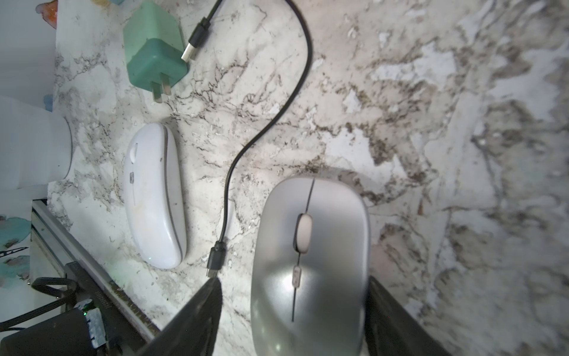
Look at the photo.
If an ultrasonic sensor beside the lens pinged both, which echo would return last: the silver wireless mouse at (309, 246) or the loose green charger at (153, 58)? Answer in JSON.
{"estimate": "the loose green charger"}
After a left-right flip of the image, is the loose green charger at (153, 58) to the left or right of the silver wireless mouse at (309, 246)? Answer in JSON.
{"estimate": "right"}
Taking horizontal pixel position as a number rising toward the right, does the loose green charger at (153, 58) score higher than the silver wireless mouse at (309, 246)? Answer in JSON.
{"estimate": "no"}
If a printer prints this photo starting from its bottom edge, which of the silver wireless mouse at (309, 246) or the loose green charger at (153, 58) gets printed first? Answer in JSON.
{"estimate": "the silver wireless mouse"}
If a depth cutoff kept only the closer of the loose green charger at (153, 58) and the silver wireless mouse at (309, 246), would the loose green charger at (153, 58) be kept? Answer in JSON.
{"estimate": "no"}
